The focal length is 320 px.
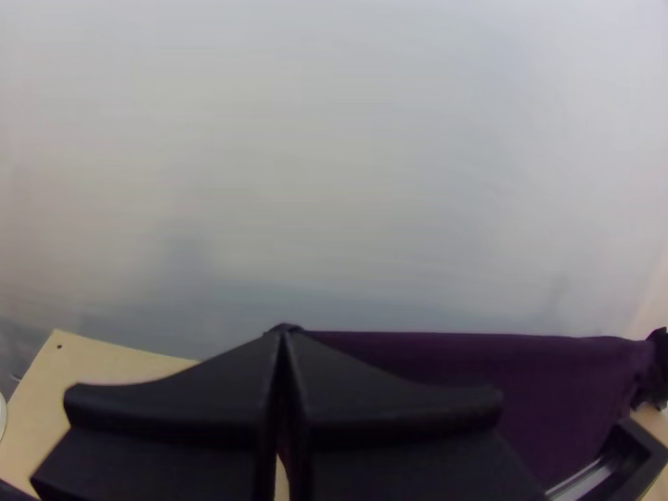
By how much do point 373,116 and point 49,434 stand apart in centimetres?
49.5

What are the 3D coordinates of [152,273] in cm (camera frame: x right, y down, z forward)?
(-25.6, 3.2, 40.3)

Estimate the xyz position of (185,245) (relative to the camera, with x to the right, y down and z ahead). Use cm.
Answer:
(-19.7, -0.7, 39.3)

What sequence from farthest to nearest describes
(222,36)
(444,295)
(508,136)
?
1. (444,295)
2. (508,136)
3. (222,36)

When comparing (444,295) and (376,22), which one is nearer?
(376,22)

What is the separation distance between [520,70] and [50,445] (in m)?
0.71

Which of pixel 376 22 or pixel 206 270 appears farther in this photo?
pixel 206 270

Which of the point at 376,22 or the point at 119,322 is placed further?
the point at 119,322

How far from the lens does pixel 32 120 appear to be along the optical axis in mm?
270

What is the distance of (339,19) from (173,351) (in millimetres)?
545

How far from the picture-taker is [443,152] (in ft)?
1.27

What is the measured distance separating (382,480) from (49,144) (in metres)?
0.51

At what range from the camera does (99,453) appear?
30 millimetres

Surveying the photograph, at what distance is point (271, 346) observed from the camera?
8.1 cm

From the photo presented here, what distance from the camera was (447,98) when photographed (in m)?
0.36

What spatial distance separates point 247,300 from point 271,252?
0.08 metres

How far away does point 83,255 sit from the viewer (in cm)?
37.3

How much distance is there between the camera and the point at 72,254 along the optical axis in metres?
0.37

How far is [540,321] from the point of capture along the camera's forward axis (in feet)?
1.87

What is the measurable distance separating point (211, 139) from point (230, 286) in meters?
0.20

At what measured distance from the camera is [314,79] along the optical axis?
1.079ft

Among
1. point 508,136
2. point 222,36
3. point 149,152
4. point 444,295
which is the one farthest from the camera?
point 444,295

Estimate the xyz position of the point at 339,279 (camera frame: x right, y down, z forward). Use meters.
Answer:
(0.007, 0.041, 0.448)
